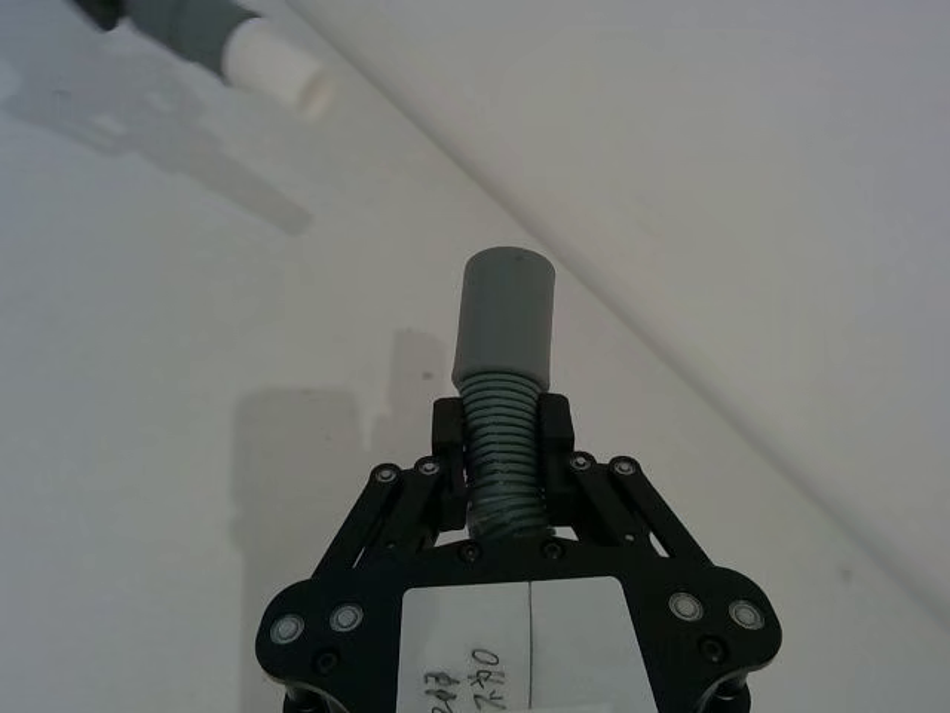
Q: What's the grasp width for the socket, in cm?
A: 2.9
